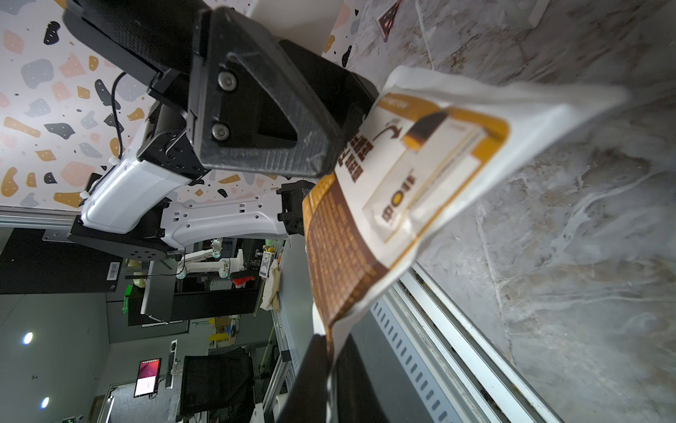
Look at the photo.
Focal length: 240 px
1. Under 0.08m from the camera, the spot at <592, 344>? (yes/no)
no
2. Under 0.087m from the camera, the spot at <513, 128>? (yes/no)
yes
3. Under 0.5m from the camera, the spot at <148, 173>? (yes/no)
yes
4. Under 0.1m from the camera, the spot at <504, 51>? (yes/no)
no
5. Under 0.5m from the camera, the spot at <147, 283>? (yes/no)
no
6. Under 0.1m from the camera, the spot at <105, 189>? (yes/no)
no
